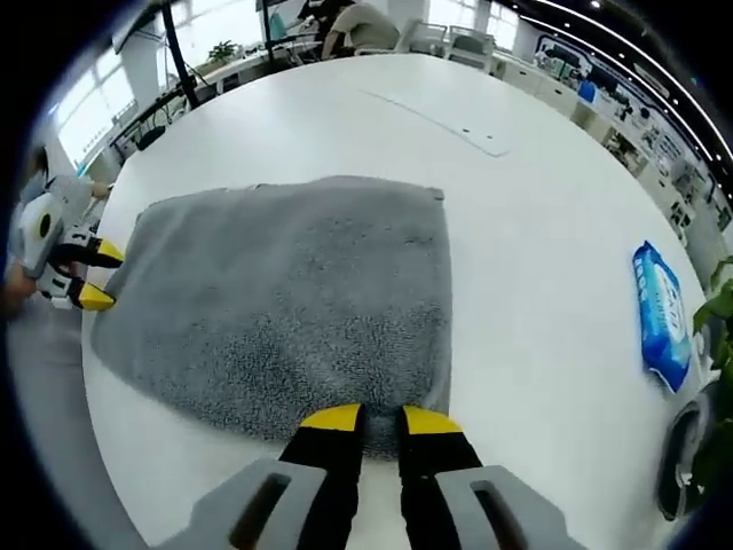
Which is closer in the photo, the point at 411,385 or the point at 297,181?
the point at 411,385

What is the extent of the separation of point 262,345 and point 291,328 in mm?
19

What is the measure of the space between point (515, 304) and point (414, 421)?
110 millimetres

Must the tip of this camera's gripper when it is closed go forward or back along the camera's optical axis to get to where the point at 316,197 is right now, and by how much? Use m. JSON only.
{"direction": "forward", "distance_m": 0.029}

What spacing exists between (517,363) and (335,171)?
21.5 centimetres

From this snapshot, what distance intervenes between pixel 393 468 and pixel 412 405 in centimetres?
3.9

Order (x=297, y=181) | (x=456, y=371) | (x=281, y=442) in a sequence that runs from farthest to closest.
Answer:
(x=297, y=181) → (x=456, y=371) → (x=281, y=442)

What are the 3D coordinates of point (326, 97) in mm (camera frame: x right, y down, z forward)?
(-82, -325, 301)

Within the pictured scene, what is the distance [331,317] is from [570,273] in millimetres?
200

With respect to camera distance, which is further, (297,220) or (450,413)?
(297,220)

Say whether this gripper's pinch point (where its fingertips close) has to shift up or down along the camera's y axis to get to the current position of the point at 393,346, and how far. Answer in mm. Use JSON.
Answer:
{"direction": "up", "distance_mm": 29}

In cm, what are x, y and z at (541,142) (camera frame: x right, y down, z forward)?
(27.3, -24.8, 27.2)

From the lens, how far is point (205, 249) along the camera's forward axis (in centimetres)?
14.3

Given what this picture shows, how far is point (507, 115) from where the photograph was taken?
312mm

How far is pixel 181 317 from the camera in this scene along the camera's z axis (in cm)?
12.3

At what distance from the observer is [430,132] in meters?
0.24

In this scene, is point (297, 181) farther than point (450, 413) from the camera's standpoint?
Yes

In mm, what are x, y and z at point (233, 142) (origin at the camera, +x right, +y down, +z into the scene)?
(-197, -208, 244)

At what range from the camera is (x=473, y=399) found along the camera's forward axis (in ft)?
0.40

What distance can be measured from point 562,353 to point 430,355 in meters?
0.11

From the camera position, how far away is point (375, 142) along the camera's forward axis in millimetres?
227

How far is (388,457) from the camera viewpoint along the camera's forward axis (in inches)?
3.93

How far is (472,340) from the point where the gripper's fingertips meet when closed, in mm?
55

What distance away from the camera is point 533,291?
6.02 inches

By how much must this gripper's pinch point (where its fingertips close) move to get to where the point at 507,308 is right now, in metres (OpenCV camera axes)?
(0.078, -0.045, 0.019)

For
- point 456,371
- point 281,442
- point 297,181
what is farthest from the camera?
point 297,181

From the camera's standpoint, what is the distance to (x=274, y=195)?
16.1cm
